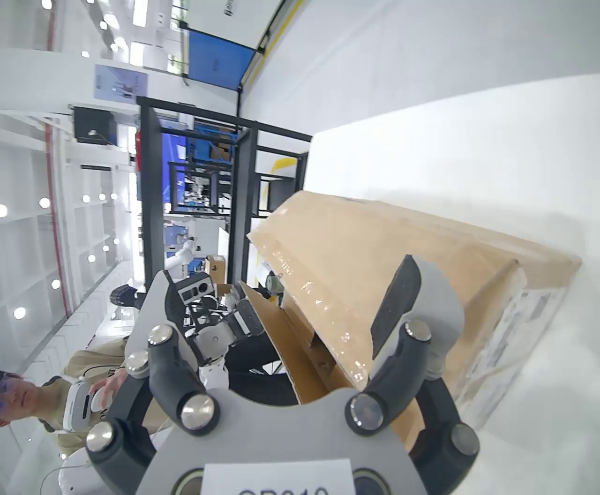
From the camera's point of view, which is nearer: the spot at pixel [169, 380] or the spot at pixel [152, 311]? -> The spot at pixel [169, 380], I think.
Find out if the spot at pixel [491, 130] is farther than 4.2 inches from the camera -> Yes.
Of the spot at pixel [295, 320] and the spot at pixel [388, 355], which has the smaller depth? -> Should be the spot at pixel [388, 355].
